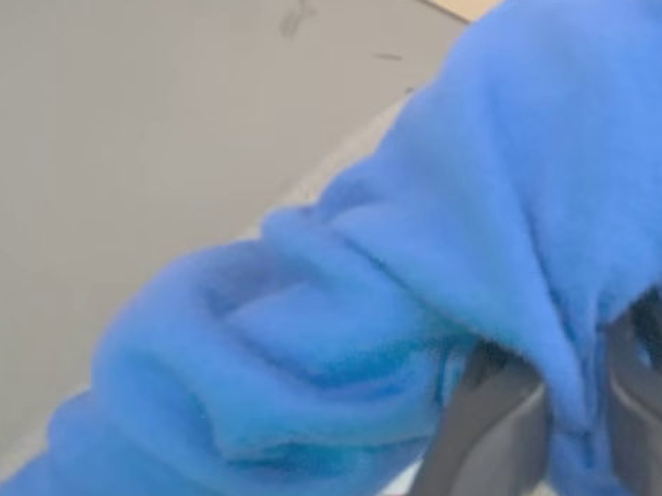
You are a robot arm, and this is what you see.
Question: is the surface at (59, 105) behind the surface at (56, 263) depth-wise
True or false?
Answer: true

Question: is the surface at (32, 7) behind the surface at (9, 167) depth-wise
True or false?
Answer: true

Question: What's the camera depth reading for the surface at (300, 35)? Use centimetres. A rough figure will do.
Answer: 97 cm

